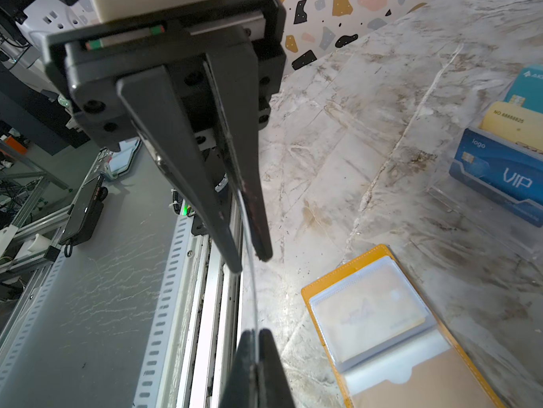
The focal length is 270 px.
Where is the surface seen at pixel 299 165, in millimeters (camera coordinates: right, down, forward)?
(42, -57, 420)

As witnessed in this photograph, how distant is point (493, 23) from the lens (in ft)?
1.302

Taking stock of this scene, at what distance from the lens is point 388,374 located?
237 millimetres

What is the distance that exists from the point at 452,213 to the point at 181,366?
0.346 metres

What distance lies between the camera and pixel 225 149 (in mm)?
114

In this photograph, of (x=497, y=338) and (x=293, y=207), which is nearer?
(x=497, y=338)

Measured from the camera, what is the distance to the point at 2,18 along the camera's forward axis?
28.4cm

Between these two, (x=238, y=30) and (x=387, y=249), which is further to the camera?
(x=387, y=249)

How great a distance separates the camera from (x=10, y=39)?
296 millimetres

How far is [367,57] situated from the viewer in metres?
0.487

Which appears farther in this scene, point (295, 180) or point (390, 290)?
point (295, 180)

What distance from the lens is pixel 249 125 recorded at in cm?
10.3

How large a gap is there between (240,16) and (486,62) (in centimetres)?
40.6

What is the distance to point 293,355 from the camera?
0.926 ft

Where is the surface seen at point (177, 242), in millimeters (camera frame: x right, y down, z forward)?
(-161, 60, 445)

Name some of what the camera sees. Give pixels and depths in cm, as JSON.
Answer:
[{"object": "pale card", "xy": [367, 310], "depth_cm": 26.2}, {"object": "dark blue VIP card", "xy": [512, 175], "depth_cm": 24.6}, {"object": "holder", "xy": [429, 405], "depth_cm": 21.7}]

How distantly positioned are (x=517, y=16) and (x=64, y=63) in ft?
1.804

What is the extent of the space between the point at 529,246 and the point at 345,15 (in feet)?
1.720
